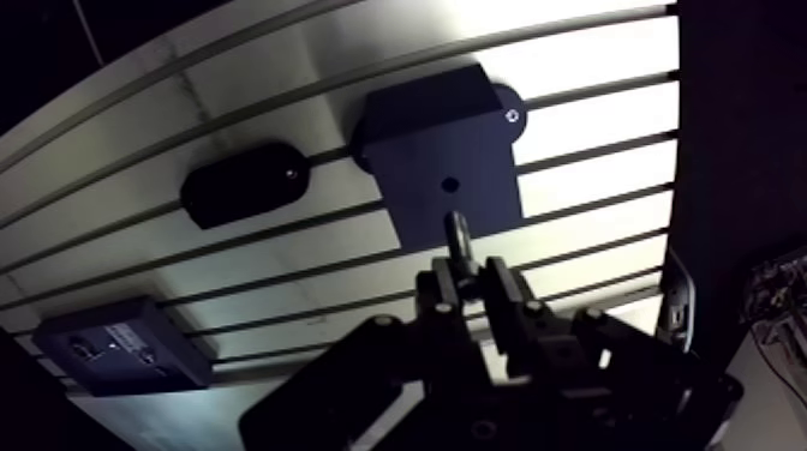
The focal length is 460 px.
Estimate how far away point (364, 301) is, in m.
0.417
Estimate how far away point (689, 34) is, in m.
1.094
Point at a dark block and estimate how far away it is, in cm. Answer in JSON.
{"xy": [420, 156], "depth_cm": 23.5}
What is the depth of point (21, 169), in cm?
30.9
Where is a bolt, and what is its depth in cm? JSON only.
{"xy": [459, 236], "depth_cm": 19.6}
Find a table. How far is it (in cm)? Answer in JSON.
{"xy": [587, 55], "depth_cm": 26.4}
